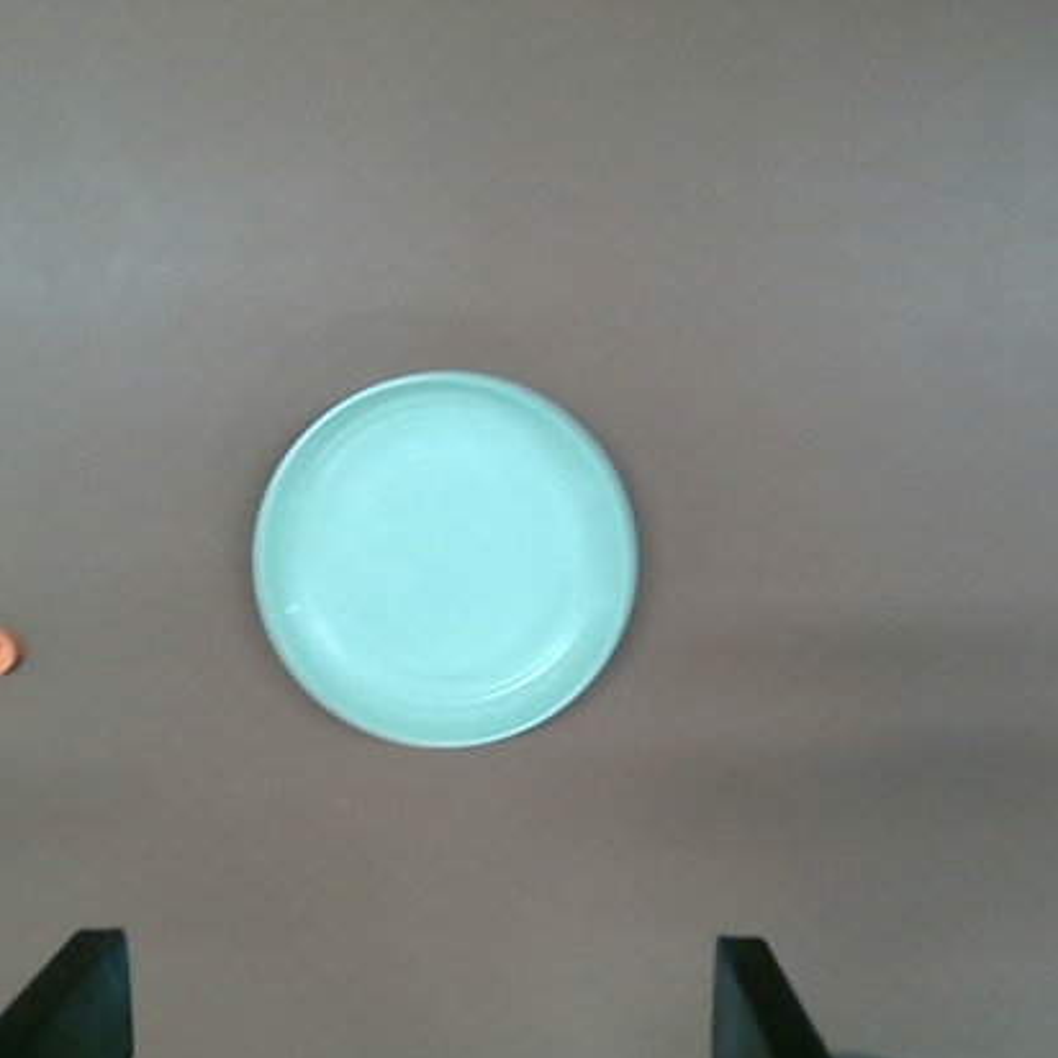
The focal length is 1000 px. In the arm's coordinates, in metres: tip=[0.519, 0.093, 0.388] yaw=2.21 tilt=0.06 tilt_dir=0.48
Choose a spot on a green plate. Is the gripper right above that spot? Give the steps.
Green plate: at (448, 548)
Spot straight below the gripper: (476, 585)
Gap right in the image: about -0.014 m
Gap up in the image: about 0.021 m
Image right, in the arm's axes = (cos(yaw), sin(yaw)) = (cos(2.21), sin(2.21)) = (-0.597, 0.803)
Image up, in the arm's axes = (-sin(yaw), cos(yaw)) = (-0.803, -0.597)
Move = gap right * image right + gap up * image up = -0.014 * (-0.597, 0.803) + 0.021 * (-0.803, -0.597) = (-0.009, -0.024) m
Goal = tip + move = (0.519, 0.093) + (-0.009, -0.024) = (0.510, 0.069) m
Distance to move = sqrt((-0.009)^2 + (-0.024)^2) = 0.026 m
Lined up (within 0.02 m)? 0.026 >= 0.02, so no
